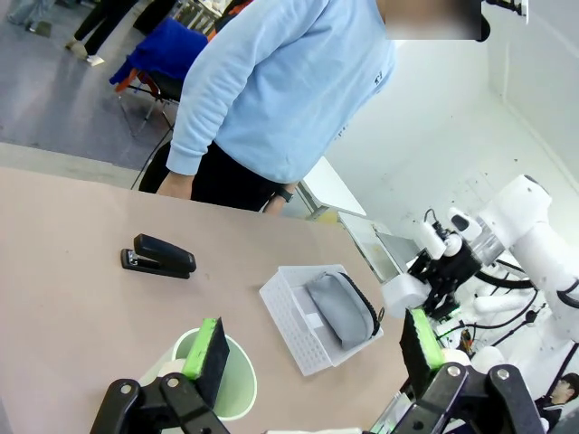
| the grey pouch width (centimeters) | 10.8 |
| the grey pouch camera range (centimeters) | 73.8 |
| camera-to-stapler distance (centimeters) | 45.5 |
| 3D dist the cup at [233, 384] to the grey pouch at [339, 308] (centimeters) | 47.9 |
